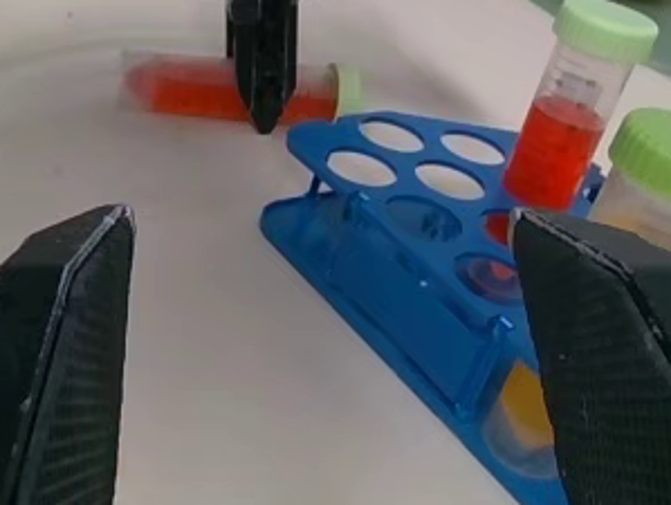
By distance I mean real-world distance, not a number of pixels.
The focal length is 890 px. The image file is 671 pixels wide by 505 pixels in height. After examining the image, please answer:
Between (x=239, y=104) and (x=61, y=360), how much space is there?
1.148 ft

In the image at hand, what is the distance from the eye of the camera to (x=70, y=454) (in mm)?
69

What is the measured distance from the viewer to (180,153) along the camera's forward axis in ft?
1.243

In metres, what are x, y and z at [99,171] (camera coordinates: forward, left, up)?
(0.351, 0.096, 0.033)

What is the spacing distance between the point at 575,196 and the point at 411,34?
27.0 cm

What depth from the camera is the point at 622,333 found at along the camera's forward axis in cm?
7.8

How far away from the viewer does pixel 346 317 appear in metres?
0.319

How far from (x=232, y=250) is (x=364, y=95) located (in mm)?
175

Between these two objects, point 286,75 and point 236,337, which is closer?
point 236,337

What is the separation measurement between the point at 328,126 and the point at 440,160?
0.148 ft

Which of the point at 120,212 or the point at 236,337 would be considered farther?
the point at 236,337

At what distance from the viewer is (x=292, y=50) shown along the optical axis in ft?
1.273

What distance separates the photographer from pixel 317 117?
1.392 feet

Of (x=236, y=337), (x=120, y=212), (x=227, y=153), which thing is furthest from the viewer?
(x=227, y=153)

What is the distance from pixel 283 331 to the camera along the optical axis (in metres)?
0.309

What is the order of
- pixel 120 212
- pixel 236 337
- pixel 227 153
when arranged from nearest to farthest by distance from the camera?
pixel 120 212 → pixel 236 337 → pixel 227 153

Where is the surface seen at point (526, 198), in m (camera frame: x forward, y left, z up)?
(0.338, -0.070, 0.021)

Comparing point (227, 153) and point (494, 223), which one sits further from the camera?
point (227, 153)

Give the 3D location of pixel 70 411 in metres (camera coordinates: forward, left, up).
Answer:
(0.069, 0.021, -0.013)

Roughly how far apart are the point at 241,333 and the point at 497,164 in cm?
12.6

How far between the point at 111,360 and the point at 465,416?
8.52 inches

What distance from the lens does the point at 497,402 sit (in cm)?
27.8

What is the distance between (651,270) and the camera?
82mm
